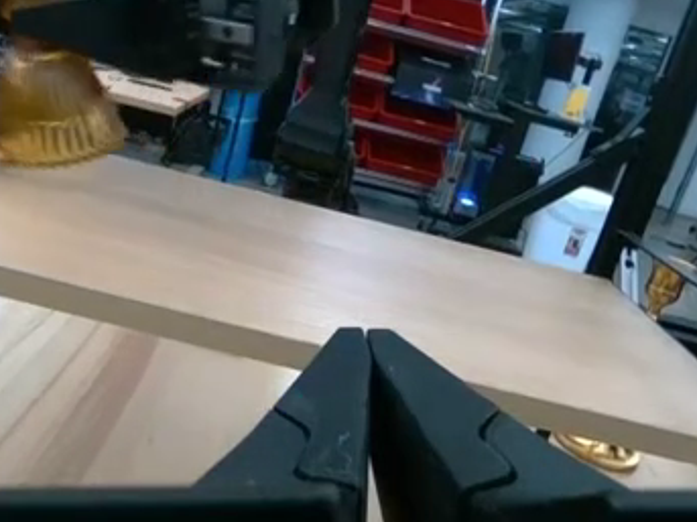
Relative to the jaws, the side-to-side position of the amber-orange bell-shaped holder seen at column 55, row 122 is 15 cm to the left.
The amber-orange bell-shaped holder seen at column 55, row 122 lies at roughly 35 cm from the camera.
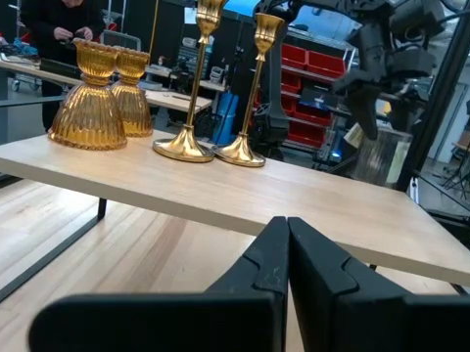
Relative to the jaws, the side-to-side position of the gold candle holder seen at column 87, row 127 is 17 cm to the left.
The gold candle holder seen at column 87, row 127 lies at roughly 29 cm from the camera.
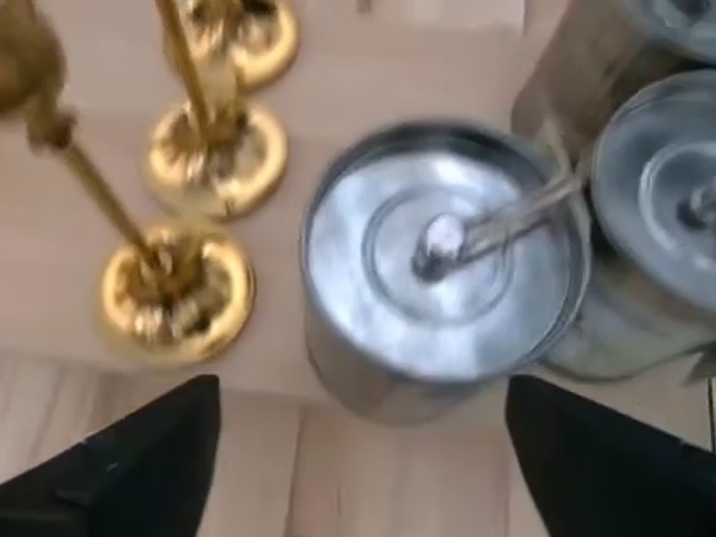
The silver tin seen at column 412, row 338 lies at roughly 14 cm from the camera.
